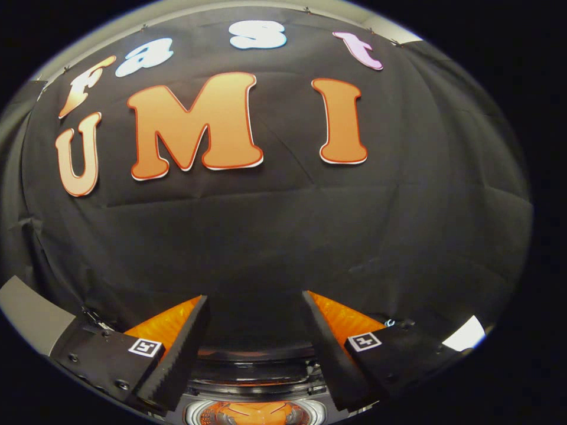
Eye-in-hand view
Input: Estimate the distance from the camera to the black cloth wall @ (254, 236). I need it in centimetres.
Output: 53.6 cm
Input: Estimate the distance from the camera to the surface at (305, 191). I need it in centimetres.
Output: 52.3 cm
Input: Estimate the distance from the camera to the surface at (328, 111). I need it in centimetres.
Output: 46.5 cm
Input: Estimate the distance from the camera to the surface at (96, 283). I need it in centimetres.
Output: 49.8 cm
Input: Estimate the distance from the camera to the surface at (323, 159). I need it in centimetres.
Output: 50.4 cm
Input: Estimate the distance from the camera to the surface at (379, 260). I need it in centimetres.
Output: 66.2 cm
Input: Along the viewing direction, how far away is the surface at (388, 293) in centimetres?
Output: 74.8 cm
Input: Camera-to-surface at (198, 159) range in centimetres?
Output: 44.3 cm
